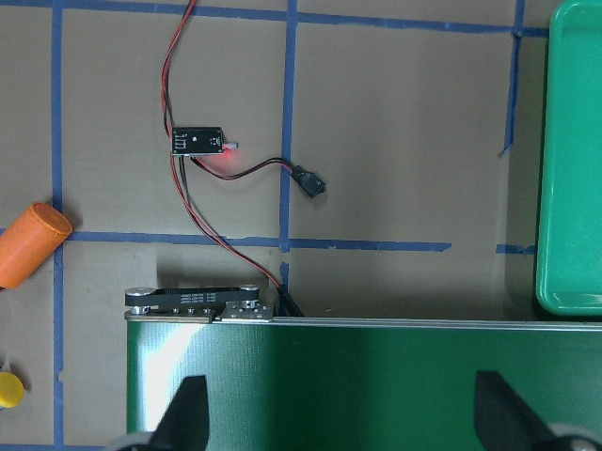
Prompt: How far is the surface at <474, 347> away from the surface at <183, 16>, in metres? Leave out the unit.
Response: 0.45

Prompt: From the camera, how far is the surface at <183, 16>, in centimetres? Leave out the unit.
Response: 45

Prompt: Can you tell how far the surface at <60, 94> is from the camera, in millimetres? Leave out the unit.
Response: 454

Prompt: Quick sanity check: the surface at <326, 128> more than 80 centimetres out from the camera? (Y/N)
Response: N

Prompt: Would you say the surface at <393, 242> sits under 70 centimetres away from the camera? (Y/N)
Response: Y

